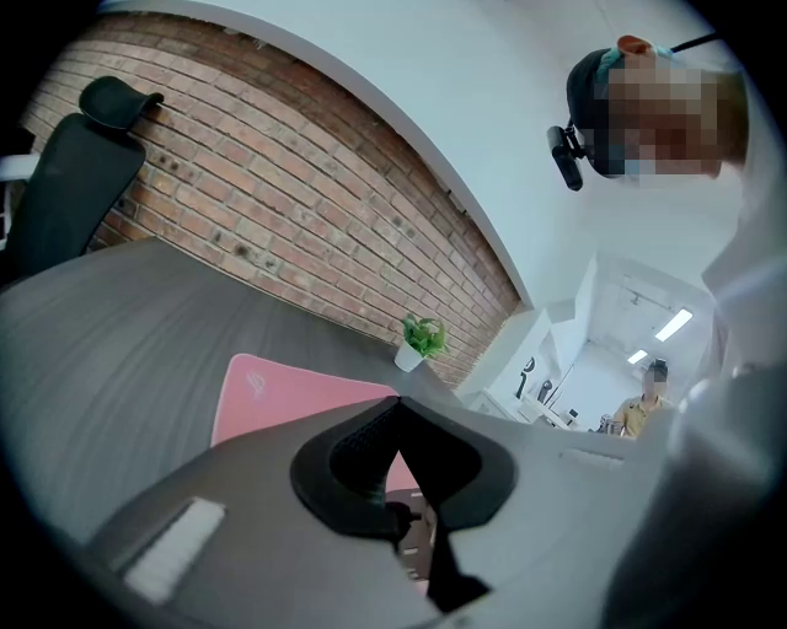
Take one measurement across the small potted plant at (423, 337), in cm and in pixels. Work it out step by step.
True size ≈ 16.7 cm
Edges: (418, 363), (427, 319)
Size in pixels = √((427 − 418)² + (363 − 319)²) = 45 px
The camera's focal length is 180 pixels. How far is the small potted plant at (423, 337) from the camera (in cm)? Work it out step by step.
Depth = focal length × true size ÷ size in pixels = 180 × 16.7 ÷ 45 = 66.8 cm
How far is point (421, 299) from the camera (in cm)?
83.2
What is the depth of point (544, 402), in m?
2.962
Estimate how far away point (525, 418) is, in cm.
98.9
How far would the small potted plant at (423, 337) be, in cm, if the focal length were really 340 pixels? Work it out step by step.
Depth = focal length × true size ÷ size in pixels = 340 × 16.7 ÷ 45 = 126.2 cm
